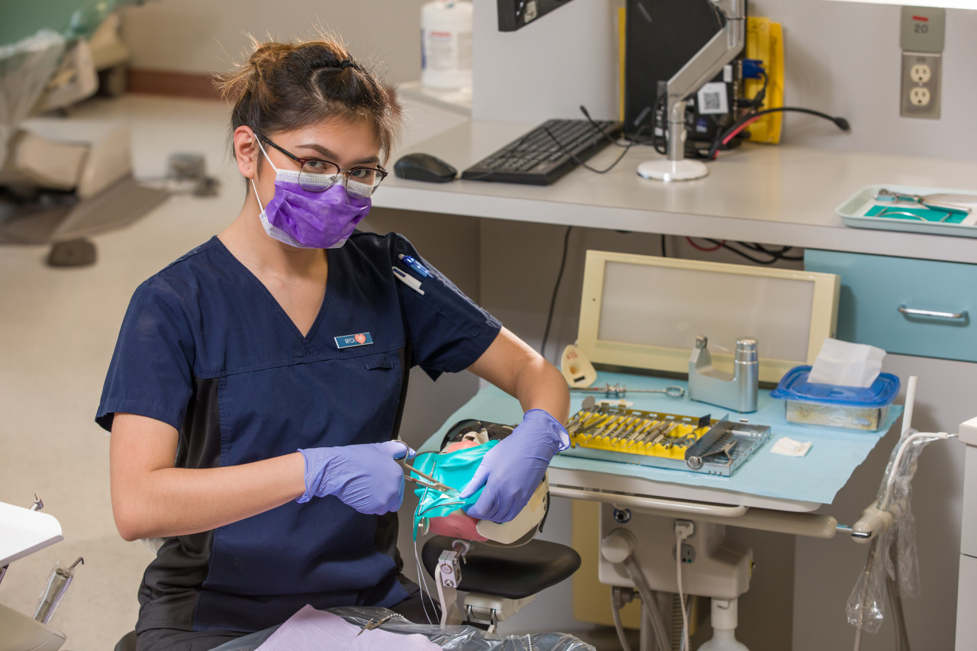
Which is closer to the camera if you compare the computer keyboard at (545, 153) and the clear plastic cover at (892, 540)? The clear plastic cover.
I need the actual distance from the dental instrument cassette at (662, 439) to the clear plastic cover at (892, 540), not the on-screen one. 34.5 centimetres.
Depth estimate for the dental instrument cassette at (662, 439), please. 223.9 centimetres.
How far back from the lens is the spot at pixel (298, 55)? 201.0 centimetres.
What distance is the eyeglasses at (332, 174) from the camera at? 199.7 centimetres.
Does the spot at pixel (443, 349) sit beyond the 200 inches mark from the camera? No.
